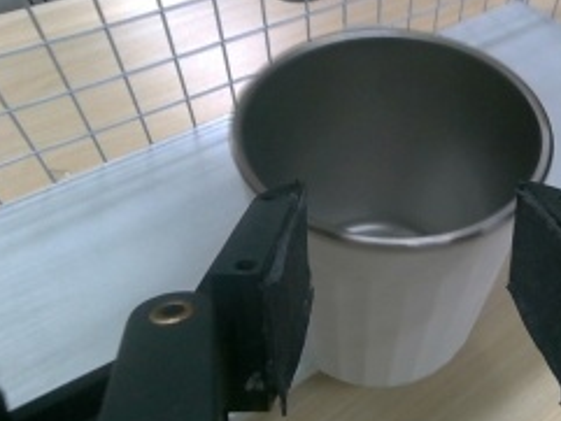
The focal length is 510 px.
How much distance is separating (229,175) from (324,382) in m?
0.114

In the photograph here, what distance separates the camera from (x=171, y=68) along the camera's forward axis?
13.80 inches

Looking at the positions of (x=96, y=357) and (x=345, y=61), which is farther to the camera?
(x=96, y=357)

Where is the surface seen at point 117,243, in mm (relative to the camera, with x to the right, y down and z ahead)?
(-73, 15, 246)

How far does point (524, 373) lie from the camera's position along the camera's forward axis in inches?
7.88

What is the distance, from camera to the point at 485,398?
0.644 feet

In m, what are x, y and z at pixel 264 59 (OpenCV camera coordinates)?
(-0.010, -0.102, 0.344)

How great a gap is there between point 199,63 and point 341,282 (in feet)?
0.851

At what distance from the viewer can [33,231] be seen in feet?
0.838

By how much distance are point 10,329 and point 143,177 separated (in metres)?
0.088

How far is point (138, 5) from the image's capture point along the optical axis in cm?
40.7

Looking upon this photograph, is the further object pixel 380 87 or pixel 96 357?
pixel 96 357

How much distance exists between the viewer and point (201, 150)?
0.921ft

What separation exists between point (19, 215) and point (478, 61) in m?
0.220

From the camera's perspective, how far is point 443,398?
0.199 meters

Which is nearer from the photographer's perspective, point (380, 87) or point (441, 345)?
point (441, 345)

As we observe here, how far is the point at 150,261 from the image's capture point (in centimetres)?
23.8
